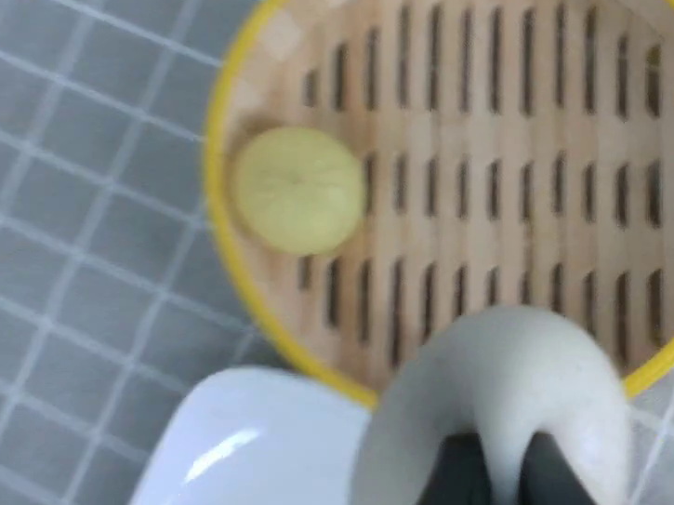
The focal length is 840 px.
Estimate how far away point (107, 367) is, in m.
0.422
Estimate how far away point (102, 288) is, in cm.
42.8
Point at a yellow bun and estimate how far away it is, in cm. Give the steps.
Pixel: (295, 168)
Endpoints: (231, 191), (363, 191)
Size in pixels = 363 − 231 = 132 px
Actual size ≈ 5.5 cm
Distance from the camera = focal length × actual size / size in pixels = 840 × 5.5 / 132 = 35.0 cm
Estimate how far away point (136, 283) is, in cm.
42.5
